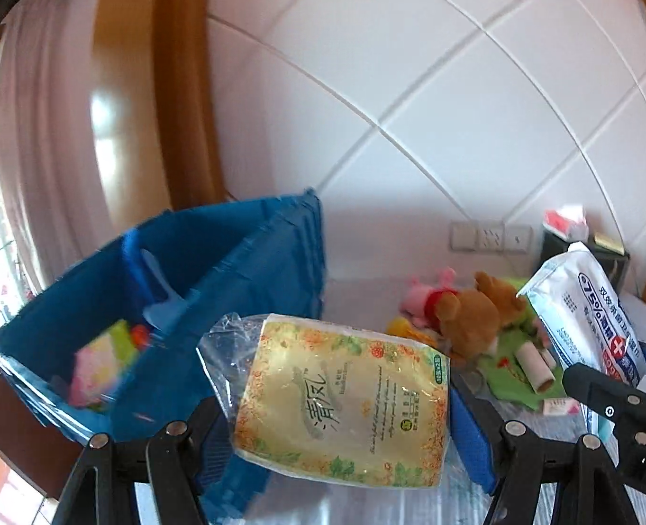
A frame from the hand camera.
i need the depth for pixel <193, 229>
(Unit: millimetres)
698
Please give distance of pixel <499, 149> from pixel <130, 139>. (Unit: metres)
1.010
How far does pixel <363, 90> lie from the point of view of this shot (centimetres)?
65.2
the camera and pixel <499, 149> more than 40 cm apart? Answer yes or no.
yes
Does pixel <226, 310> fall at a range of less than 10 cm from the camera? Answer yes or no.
no
